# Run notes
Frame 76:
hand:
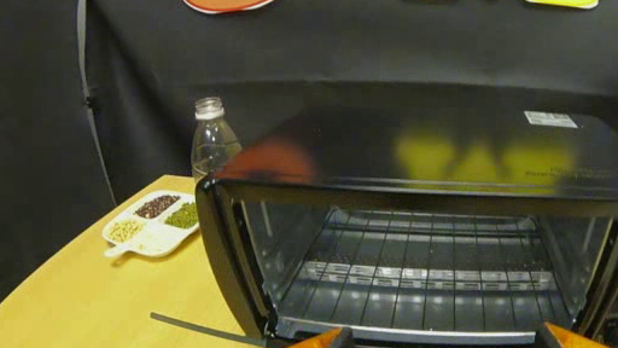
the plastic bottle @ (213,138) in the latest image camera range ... 0.405 meters.
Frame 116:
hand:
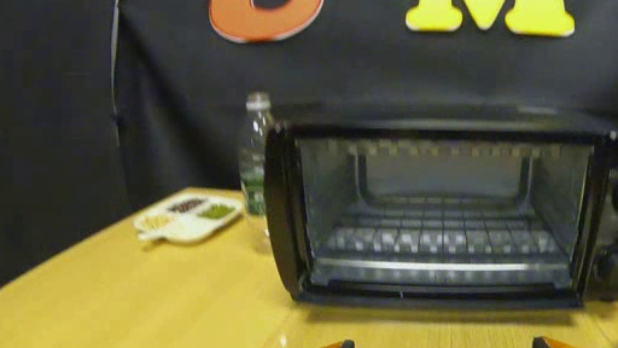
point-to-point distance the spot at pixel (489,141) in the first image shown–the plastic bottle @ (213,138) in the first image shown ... 0.279 meters.
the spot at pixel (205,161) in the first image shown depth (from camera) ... 0.411 meters.
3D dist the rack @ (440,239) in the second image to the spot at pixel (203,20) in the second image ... 0.735 meters.
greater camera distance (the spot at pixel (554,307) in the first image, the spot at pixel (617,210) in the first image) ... The spot at pixel (554,307) in the first image.
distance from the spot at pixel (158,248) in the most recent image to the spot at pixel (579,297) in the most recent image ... 0.525 meters.
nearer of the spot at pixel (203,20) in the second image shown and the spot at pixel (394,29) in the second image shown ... The spot at pixel (394,29) in the second image shown.
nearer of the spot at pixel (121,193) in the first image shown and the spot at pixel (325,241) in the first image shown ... The spot at pixel (325,241) in the first image shown.
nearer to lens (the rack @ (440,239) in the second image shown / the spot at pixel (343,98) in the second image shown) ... The rack @ (440,239) in the second image shown.
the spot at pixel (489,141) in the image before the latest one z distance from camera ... 0.249 meters.
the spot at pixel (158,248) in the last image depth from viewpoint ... 0.524 meters.
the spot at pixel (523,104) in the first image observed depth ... 0.541 meters.
